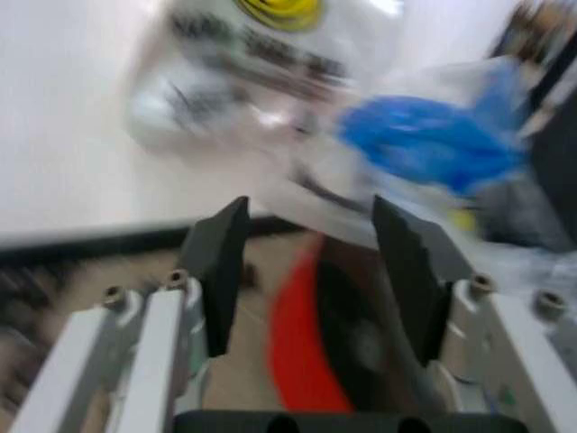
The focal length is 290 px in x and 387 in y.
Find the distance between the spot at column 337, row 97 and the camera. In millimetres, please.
404 millimeters.
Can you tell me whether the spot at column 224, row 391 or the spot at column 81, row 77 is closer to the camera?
The spot at column 81, row 77.
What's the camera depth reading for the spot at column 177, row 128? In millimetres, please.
343 millimeters.
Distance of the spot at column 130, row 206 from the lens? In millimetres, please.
431 millimeters.
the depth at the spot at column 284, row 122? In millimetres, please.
410 millimeters.
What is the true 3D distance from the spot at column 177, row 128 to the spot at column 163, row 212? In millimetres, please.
155 millimeters.
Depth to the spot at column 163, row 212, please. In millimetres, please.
463 millimeters.
